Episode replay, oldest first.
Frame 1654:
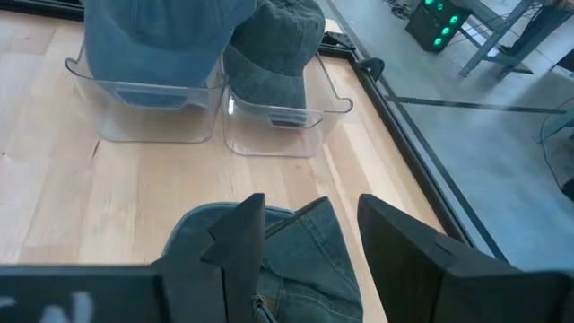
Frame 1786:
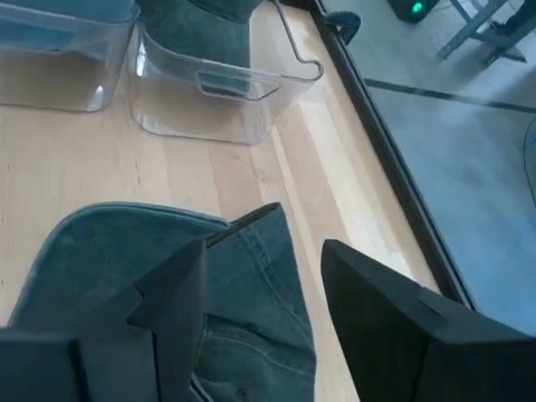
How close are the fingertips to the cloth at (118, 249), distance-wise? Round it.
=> about 7 inches
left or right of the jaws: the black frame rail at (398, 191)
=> right
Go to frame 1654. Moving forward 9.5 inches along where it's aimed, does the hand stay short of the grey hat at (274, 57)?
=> yes
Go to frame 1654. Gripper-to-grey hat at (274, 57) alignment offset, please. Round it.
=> 1 inch left, 2 inches up
